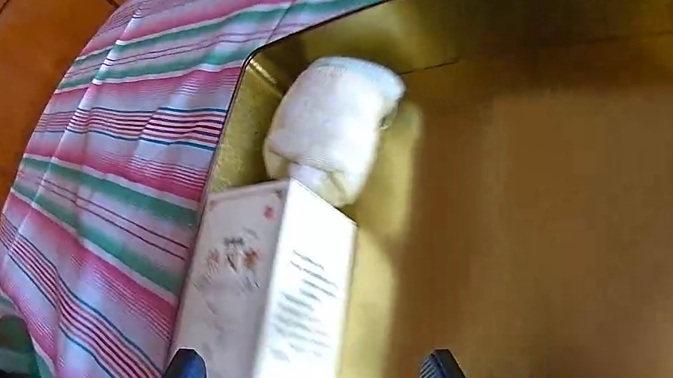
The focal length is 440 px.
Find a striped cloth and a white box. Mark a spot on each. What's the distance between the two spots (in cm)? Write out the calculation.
Striped cloth: pixel (101, 208), depth ≈ 35.5 cm
White box: pixel (268, 279), depth ≈ 16.4 cm
Offset across the image ≈ 17.4 cm
Depth offset = 35.5 - 16.4 = 19.1 cm
Distance = sqrt(offset across the image^2 + depth offset^2) = sqrt(17.4^2 + 19.1^2) = 25.8 cm
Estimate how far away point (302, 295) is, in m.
0.174
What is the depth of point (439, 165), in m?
0.200
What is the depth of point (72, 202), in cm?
41.2
